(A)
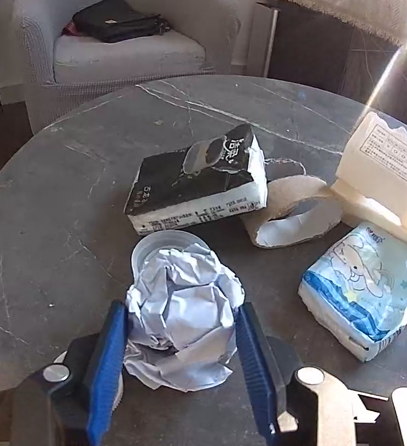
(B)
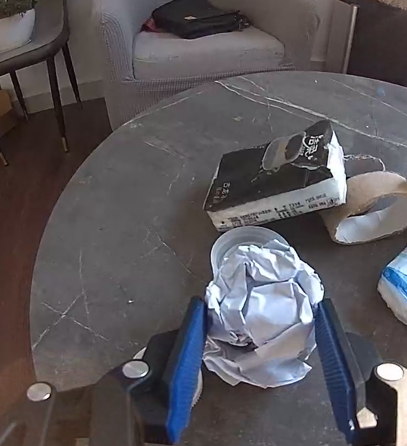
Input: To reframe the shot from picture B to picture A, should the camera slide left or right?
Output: right
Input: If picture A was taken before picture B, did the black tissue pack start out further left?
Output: yes
